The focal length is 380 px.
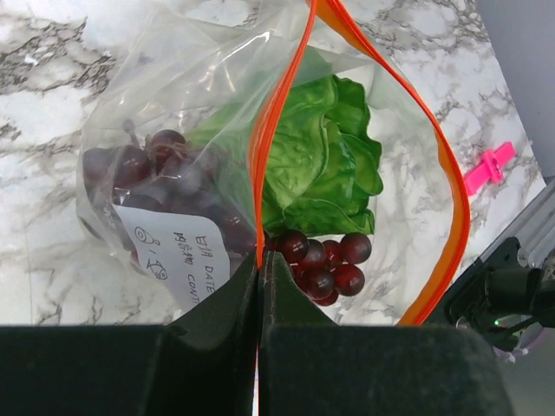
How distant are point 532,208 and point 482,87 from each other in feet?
0.714

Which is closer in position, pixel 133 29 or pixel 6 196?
pixel 6 196

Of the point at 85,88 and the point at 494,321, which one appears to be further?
the point at 494,321

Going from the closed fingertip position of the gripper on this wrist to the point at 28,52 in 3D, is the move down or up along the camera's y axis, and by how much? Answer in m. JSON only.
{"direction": "up", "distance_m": 0.138}

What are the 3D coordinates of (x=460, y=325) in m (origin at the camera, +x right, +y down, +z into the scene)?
(0.239, 0.153, 0.483)

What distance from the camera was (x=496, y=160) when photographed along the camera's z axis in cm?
56.4

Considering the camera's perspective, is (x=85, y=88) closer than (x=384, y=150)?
Yes

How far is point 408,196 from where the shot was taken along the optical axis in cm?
47.1

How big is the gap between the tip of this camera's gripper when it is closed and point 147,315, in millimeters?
195

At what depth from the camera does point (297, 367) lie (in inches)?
1.23

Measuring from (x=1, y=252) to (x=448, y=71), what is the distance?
57.7 cm

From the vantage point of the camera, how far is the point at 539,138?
0.665 metres

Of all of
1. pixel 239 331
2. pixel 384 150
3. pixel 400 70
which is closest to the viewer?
pixel 239 331

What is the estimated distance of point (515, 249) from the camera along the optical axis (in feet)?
1.856

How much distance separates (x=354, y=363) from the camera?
3.2 cm

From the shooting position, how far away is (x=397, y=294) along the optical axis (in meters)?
0.442

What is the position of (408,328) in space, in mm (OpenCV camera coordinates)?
(12, 11, 33)

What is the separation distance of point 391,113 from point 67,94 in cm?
36.0

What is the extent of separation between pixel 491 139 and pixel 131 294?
0.561 m

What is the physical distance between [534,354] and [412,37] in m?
0.507

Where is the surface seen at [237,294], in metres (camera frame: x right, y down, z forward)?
(-0.010, 0.023, 0.098)

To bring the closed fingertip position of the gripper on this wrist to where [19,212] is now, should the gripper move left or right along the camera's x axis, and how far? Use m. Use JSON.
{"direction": "left", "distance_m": 0.179}

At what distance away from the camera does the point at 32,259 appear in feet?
0.881

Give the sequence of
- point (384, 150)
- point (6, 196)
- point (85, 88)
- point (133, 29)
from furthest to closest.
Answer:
point (384, 150) → point (133, 29) → point (85, 88) → point (6, 196)

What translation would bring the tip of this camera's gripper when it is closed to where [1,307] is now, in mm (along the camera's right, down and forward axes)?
(-184, 48, 107)

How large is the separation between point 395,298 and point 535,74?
1.585ft

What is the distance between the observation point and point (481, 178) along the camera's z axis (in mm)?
546
